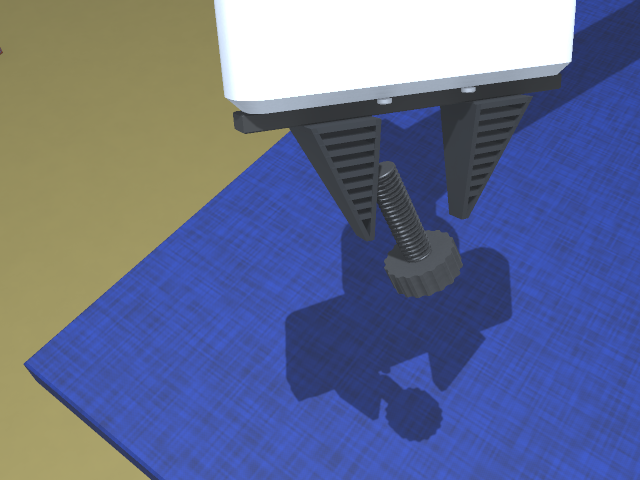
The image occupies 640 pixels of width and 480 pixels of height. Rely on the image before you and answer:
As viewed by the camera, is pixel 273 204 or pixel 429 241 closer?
pixel 429 241

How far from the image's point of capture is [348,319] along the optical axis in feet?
1.454

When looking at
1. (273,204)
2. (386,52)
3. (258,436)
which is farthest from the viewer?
(273,204)

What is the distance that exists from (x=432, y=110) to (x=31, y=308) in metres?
1.149

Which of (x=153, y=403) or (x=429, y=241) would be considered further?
(x=153, y=403)

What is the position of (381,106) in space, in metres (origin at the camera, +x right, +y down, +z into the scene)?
(0.021, -0.045, 0.215)

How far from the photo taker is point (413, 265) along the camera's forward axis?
242 millimetres

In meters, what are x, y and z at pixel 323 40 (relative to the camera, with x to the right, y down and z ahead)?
(0.001, -0.060, 0.191)

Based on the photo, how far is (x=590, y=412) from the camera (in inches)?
15.73

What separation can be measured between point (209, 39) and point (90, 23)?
0.419 m

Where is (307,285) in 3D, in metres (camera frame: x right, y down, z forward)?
(-0.009, 0.033, 0.461)

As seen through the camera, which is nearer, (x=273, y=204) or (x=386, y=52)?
(x=386, y=52)

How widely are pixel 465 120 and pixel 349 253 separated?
0.256 meters

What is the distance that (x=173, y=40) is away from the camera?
2.059m

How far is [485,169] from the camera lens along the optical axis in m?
0.240

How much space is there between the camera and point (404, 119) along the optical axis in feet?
1.889

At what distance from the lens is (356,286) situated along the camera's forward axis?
0.461 metres

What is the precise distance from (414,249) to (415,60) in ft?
0.231

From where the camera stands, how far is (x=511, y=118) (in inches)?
9.37

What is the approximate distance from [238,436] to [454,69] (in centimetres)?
26.8

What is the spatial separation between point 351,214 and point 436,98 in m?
0.051

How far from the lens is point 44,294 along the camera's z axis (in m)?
1.438

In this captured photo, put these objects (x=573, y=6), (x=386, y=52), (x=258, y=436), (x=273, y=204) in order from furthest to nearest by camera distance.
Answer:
(x=273, y=204) → (x=258, y=436) → (x=573, y=6) → (x=386, y=52)
